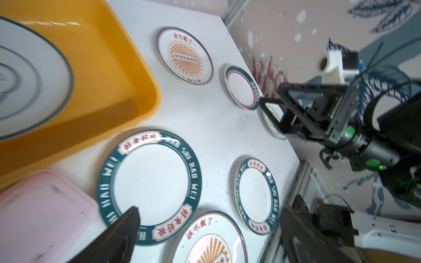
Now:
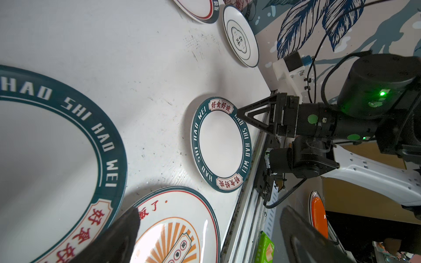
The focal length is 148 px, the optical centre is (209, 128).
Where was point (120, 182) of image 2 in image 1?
[197, 197]
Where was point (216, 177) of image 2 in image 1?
[249, 219]
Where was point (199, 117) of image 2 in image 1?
[241, 170]
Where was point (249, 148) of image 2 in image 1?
[277, 205]
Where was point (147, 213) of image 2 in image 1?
[205, 224]
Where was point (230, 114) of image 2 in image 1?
[262, 172]
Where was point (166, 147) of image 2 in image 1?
[219, 185]
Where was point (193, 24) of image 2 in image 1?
[242, 110]
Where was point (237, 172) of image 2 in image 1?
[266, 221]
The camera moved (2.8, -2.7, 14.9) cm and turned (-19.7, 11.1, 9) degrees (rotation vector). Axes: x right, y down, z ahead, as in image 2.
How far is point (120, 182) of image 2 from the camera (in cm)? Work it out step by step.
Match in image 1: (197, 197)
Lens distortion: small
Corrected for the turn = (197, 197) rotated by (19.7, -11.1, -9) degrees = (176, 146)
Disparity in x = 176 - 120 = 56 px
Pixels from centre = 176 - 209 = -33 px
Depth = (focal length × move right - pixels from centre × move ahead) / disparity = (148 × 2.8 - (-33) × 14.9) / 56 = (414.4 - (-491.7)) / 56 = 906.1 / 56 = 16.2 cm
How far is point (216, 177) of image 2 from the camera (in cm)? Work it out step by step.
Match in image 1: (249, 219)
Lens distortion: small, but non-square pixels can throw off triangulation
Depth by eye ≈ 28.4 cm
